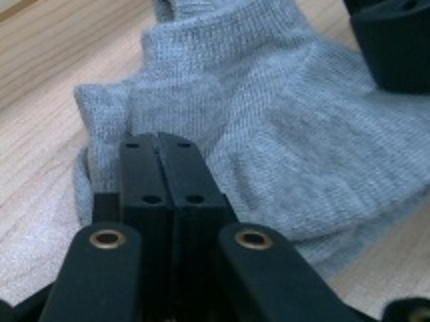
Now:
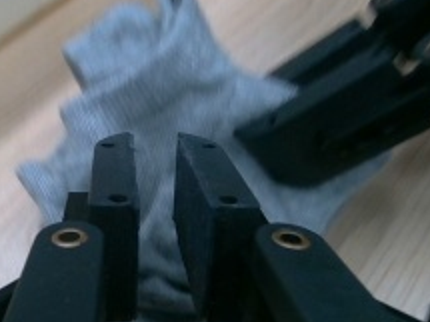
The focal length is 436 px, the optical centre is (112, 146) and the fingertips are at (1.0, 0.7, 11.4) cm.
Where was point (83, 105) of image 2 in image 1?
[172, 31]
